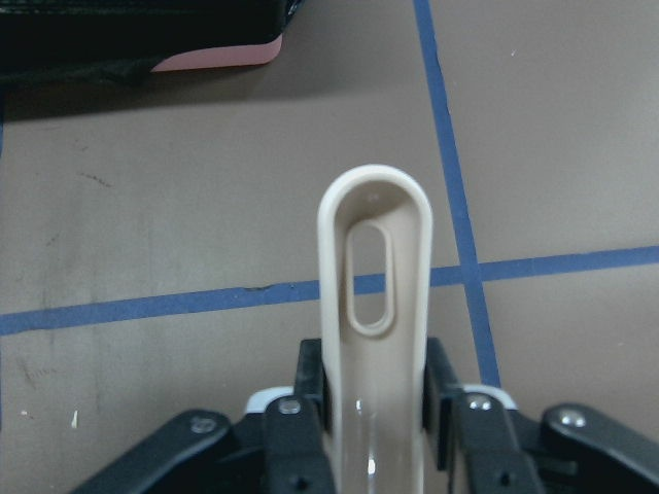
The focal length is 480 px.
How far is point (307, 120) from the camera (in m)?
0.26
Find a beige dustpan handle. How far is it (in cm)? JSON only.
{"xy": [374, 362], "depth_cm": 15.4}
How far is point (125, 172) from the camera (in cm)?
25.0
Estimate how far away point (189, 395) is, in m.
0.23
